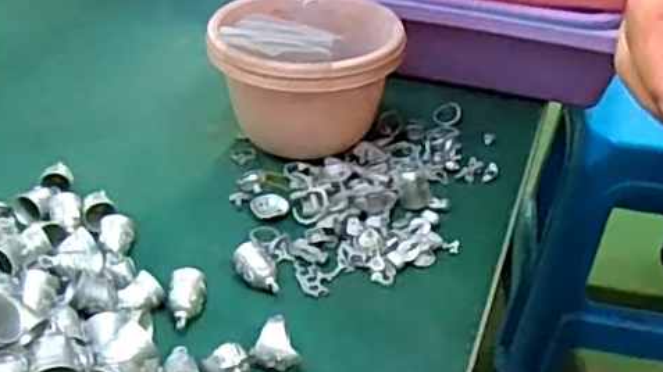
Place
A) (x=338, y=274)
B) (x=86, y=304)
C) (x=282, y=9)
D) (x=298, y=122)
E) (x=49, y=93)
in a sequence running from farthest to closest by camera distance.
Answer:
1. (x=49, y=93)
2. (x=282, y=9)
3. (x=298, y=122)
4. (x=338, y=274)
5. (x=86, y=304)

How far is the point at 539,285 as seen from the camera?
130.4cm

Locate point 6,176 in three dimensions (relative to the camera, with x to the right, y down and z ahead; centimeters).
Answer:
(-25.5, -0.7, 61.9)

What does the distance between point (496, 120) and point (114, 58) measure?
37.1 cm

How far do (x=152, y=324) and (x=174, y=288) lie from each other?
0.084ft

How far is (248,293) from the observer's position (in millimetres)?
514

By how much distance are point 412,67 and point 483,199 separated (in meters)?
0.168

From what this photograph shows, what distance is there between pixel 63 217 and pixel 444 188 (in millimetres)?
277

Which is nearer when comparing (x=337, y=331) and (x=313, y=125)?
(x=337, y=331)

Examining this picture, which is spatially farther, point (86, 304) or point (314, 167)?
point (314, 167)

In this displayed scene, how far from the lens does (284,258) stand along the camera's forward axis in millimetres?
537

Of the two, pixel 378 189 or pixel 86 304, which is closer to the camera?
pixel 86 304

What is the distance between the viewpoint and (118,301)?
480 mm

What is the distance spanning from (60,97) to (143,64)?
0.088 m

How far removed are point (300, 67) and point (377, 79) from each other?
2.65 inches

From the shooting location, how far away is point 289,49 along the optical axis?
547 millimetres

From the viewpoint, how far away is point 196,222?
0.572 meters

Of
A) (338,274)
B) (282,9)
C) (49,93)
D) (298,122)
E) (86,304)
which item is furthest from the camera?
(49,93)

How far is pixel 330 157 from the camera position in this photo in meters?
0.624

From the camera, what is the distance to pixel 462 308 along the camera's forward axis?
0.496 m

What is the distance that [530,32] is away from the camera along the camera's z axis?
65.0cm

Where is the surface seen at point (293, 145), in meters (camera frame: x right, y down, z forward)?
(-0.029, -0.032, 0.612)

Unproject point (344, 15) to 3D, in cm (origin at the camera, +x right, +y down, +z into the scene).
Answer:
(1.0, -14.1, 65.4)
